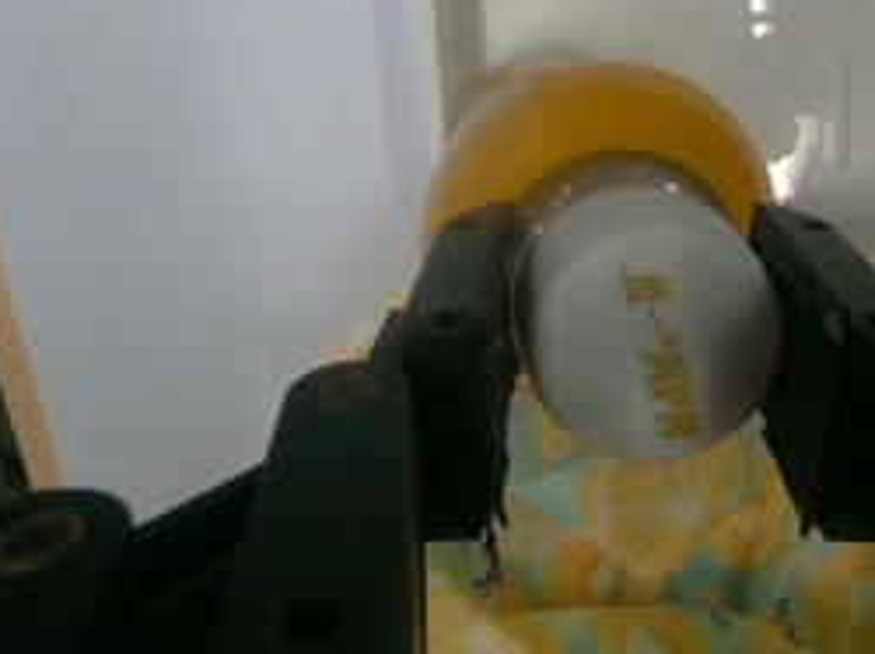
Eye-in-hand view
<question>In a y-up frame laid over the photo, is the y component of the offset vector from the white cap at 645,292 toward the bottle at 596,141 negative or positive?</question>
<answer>positive</answer>
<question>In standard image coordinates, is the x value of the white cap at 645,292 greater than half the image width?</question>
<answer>yes</answer>
